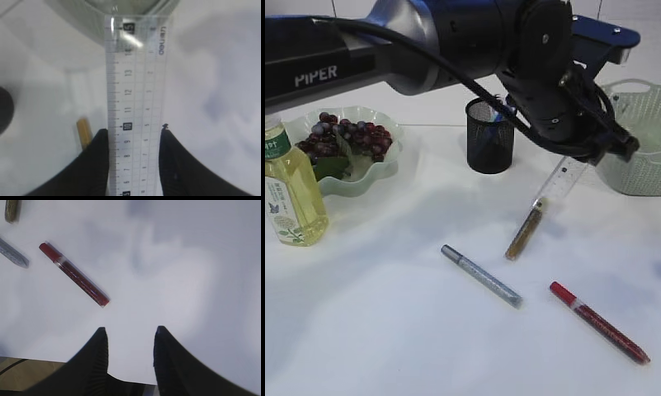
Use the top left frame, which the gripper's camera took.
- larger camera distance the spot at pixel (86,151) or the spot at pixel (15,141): The spot at pixel (15,141).
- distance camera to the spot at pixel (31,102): 28.5 centimetres.
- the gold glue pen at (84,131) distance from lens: 26.3 centimetres.
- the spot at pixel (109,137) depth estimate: 10.9 centimetres.
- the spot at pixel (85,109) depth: 28.3 centimetres.
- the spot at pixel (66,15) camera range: 32.8 centimetres.
